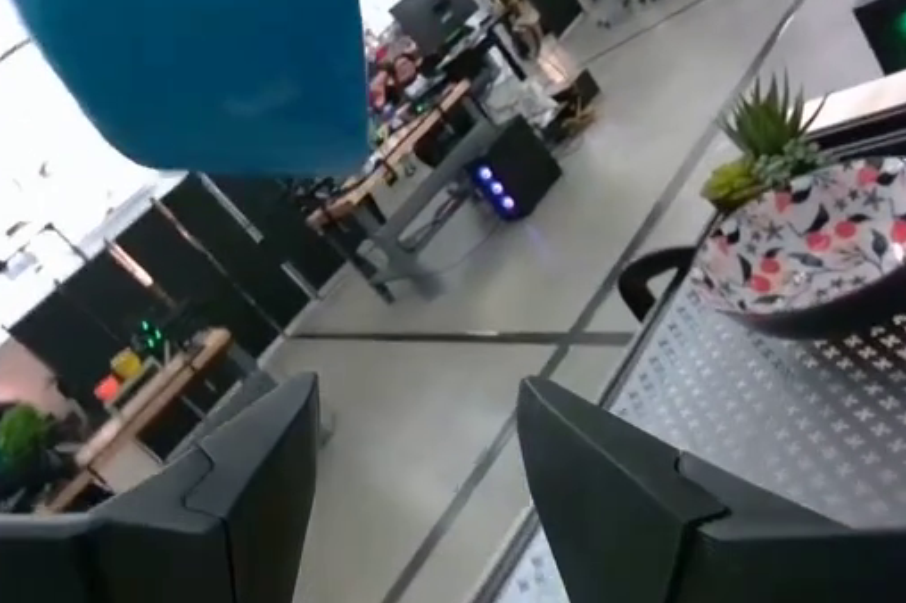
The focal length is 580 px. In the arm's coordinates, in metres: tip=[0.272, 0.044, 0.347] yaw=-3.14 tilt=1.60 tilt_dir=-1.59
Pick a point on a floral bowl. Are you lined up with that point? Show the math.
Floral bowl: pixel (819, 261)
Spot straight below the gripper: below the picture
Gap right in the picture: about 0.181 m
Gap up in the picture: about 0.224 m
Picture right, in the arm's axes = (cos(yaw), sin(yaw)) = (cos(-3.14), sin(-3.14)) = (-1.000, -0.002)
Picture up, in the arm's axes = (-sin(yaw), cos(yaw)) = (0.002, -1.000)
Move = gap right * picture right + gap up * picture up = 0.181 * (-1.000, -0.002) + 0.224 * (0.002, -1.000) = (-0.181, -0.224) m
New position = tip + move = (0.272, 0.044) + (-0.181, -0.224) = (0.091, -0.180) m
Length of the move = sqrt((-0.181)^2 + (-0.224)^2) = 0.288 m
Lined up (within 0.02 m)? 0.288 >= 0.02, so no
